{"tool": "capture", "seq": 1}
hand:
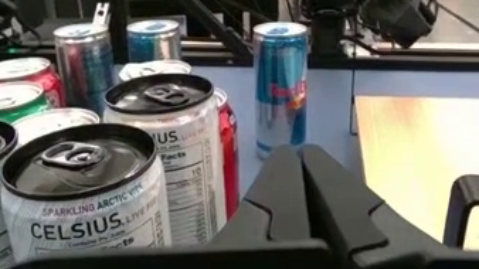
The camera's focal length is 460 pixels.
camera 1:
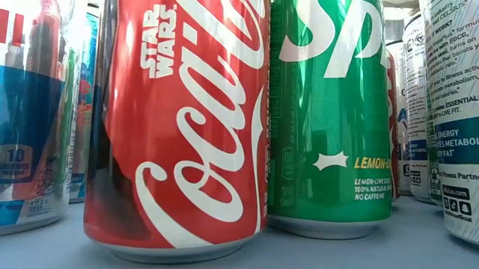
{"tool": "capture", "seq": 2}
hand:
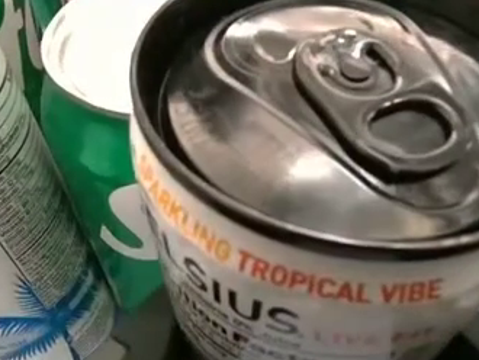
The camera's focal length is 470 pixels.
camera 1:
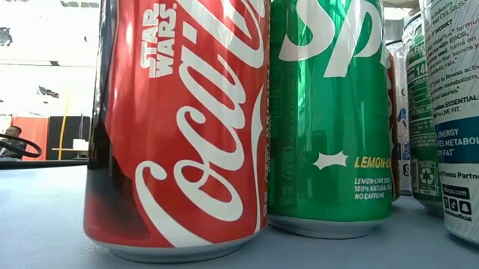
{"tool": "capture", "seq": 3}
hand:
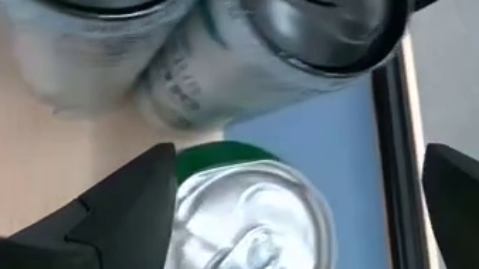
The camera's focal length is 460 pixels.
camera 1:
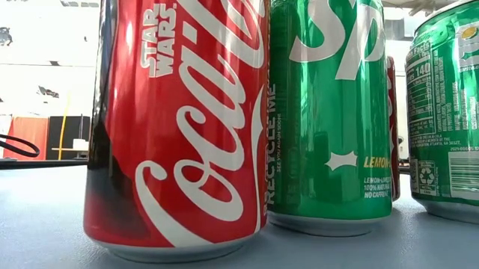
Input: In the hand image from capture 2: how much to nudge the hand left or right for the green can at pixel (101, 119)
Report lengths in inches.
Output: 1.8 inches to the left
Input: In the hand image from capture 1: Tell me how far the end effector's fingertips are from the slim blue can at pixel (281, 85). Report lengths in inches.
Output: 13.5 inches
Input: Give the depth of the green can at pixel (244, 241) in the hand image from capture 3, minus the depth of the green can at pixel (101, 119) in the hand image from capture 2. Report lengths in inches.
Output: 1.1 inches
